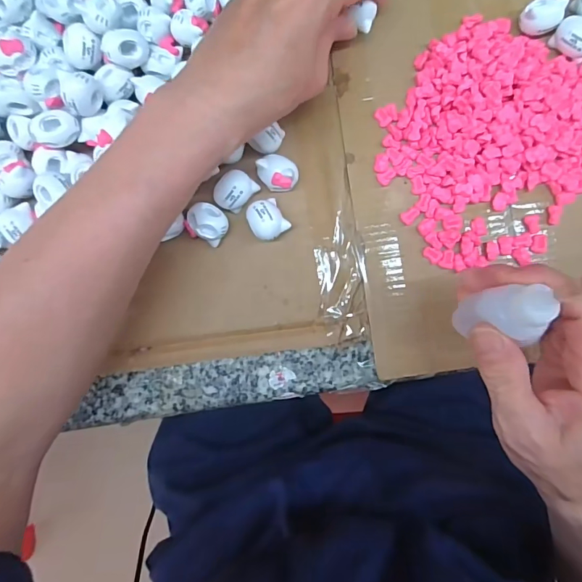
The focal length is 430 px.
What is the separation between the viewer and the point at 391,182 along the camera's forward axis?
0.267 meters

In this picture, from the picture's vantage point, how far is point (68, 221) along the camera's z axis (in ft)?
0.681

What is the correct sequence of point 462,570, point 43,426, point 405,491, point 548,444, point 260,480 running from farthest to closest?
point 260,480, point 405,491, point 462,570, point 43,426, point 548,444

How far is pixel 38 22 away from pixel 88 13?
0.164 feet

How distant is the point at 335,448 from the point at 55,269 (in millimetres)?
298

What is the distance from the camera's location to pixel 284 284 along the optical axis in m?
0.283

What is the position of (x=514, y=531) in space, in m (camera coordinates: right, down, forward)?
(0.155, 0.165, 0.302)

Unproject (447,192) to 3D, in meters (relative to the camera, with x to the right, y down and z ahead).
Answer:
(0.097, -0.061, 0.258)

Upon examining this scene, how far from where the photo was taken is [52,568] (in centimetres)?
107.4

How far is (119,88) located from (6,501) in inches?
9.11

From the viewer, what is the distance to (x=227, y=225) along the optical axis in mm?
272

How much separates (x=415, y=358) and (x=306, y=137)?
0.159m

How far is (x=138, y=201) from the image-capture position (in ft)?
0.680

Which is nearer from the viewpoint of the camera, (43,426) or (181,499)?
(43,426)

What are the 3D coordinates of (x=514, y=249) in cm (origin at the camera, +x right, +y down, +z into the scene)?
(14.0, -2.6, 26.0)

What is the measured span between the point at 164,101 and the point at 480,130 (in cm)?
18.1

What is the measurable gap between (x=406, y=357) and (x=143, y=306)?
0.172m

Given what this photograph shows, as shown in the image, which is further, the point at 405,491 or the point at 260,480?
the point at 260,480

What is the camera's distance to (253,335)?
29.0 cm

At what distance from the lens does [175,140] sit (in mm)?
206

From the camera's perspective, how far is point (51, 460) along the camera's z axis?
1104mm

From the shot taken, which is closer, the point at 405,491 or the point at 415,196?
the point at 415,196

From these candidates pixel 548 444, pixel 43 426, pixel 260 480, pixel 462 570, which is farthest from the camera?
pixel 260 480
